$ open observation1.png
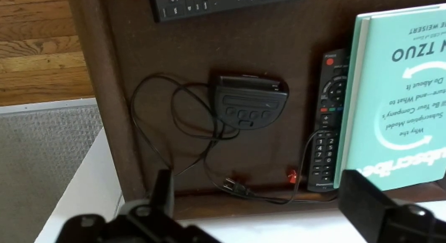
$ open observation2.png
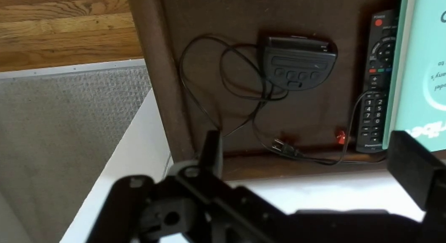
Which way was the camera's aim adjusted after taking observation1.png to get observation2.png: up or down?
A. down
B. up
A

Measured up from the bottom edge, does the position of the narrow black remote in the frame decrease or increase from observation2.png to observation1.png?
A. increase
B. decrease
B

